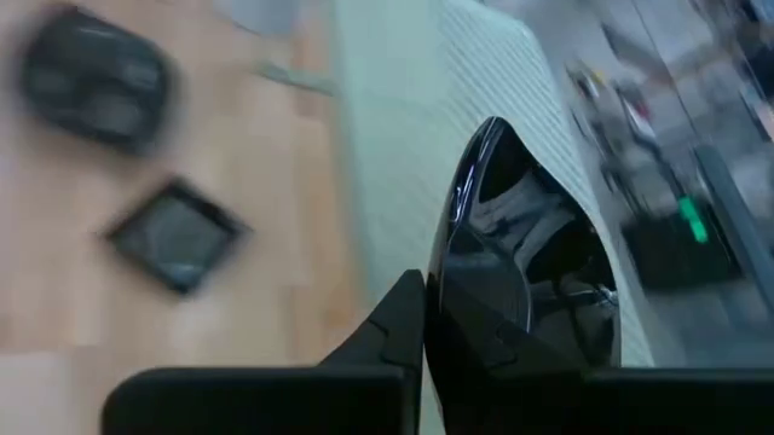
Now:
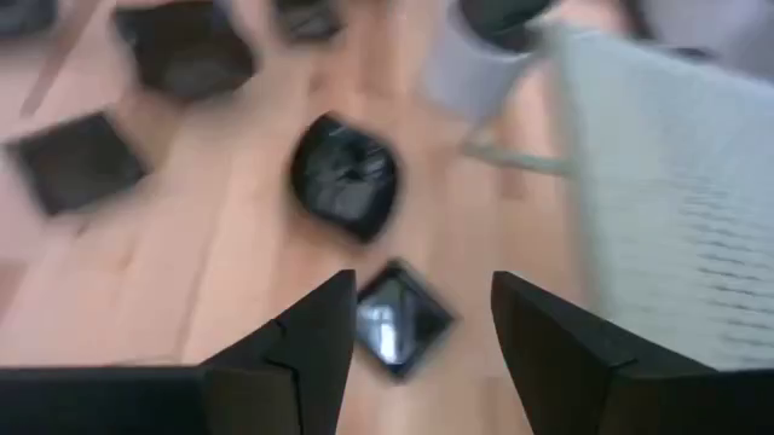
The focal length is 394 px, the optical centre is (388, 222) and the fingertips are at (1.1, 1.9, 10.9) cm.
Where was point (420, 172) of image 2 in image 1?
[203, 84]
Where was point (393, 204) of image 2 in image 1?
[166, 115]
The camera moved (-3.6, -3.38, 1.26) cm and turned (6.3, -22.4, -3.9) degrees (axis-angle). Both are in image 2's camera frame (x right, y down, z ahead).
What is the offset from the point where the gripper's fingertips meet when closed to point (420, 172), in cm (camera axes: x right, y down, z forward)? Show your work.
Same point in image 1: (203, 84)
Lens distortion: small
Corrected for the turn = (203, 84) rotated by (-6.3, 22.4, 3.9) degrees = (379, 135)
Parallax in x = 379 - 420 = -41 px
Pixels from centre = 379 - 388 = -9 px
Depth = (focal length * move right - pixels from centre * move ahead) / parallax = (394 * (-3.6) - (-9) * 1.26) / (-41) = (-1418.4 - (-11.34)) / (-41) = -1407.06 / (-41) = 34.3 cm
Right of the camera = (x - centre x) * depth / focal length = (420 - 388) * 34.3 / 394 = 2.8 cm
Down from the camera = (y - centre y) * depth / focal length = (172 - 222) * 34.3 / 394 = -4.4 cm
Offset = (right, down, depth) - fingertips = (2.8, -4.4, 34.3) - (1.1, 1.9, 10.9) = (1.7, -6.3, 23.4) cm
Would closing now pinch that exact spot? no
